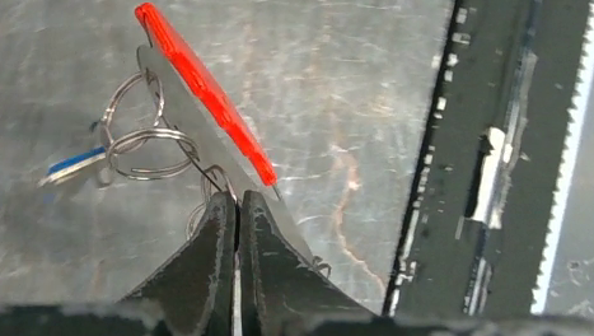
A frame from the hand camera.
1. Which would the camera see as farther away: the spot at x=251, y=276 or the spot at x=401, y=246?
the spot at x=401, y=246
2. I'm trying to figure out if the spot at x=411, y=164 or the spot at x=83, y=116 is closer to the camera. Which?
the spot at x=83, y=116
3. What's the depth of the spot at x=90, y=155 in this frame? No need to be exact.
31 cm
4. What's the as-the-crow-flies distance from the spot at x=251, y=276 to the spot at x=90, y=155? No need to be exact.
25 cm
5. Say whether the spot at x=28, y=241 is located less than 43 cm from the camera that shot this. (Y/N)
Y
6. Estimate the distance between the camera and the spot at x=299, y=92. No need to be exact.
36 cm
